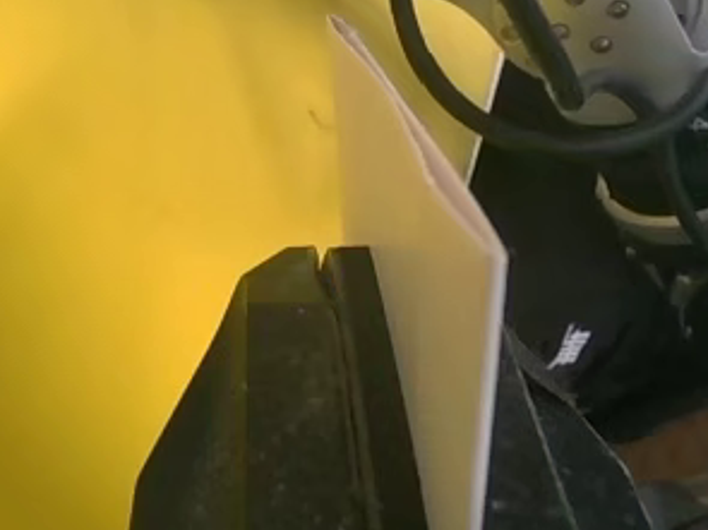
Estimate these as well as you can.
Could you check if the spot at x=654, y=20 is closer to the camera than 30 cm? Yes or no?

Yes.

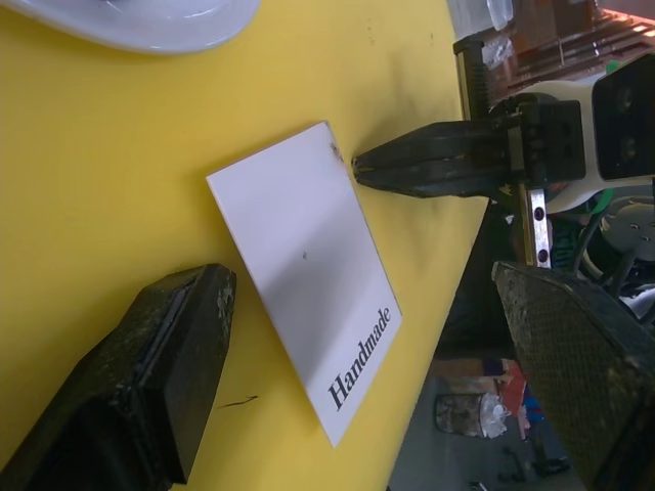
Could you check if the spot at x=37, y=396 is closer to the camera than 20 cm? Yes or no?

Yes.

